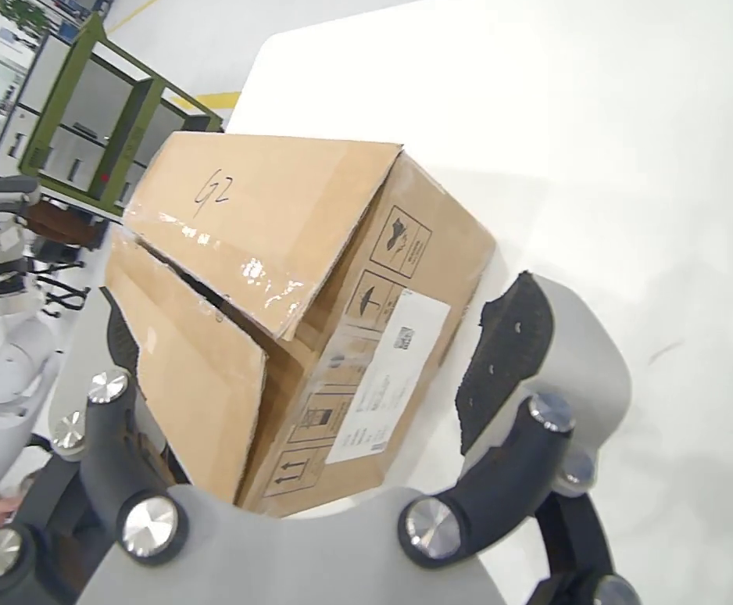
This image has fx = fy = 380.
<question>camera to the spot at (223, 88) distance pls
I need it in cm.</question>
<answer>198.9 cm or so.</answer>
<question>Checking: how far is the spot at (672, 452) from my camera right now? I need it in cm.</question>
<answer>It's about 24.3 cm away.</answer>
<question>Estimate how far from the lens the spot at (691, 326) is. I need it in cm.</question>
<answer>I'd say 24.7 cm.</answer>
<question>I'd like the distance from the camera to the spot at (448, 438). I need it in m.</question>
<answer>Somewhere near 0.324 m.</answer>
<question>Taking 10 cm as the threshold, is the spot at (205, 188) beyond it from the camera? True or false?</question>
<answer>True.</answer>
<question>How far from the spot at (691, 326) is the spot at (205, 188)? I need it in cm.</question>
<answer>36.0 cm</answer>
